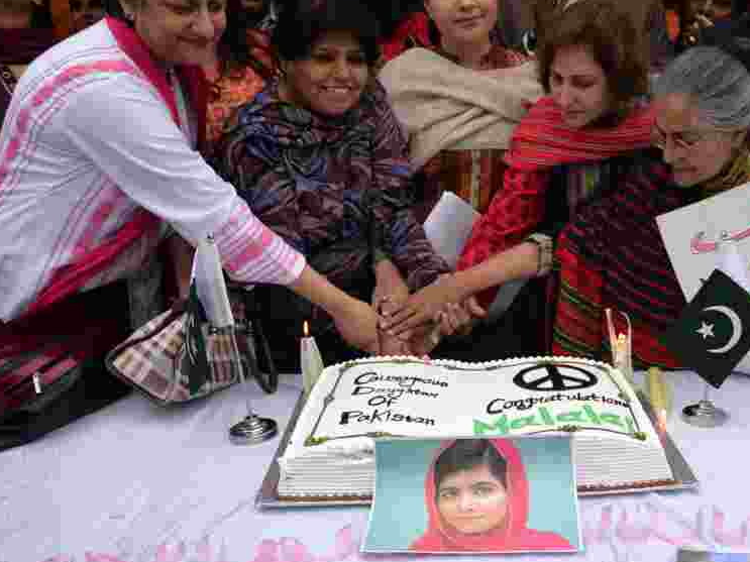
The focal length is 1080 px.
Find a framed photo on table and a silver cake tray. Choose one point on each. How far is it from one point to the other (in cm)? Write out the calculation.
Framed photo on table: at (474, 496), depth ≈ 154.1 cm
Silver cake tray: at (278, 502), depth ≈ 159.1 cm
Offset in the image plane ≈ 29.1 cm
Depth offset = 159.1 - 154.1 = 5.0 cm
Total distance = sqrt(offset in the image plane^2 + depth offset^2) = sqrt(29.1^2 + 5.0^2) = 29.5 cm
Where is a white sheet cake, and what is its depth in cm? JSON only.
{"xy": [466, 413], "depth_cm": 168.2}
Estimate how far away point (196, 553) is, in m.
1.508
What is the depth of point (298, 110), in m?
2.337
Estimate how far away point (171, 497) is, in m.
1.632
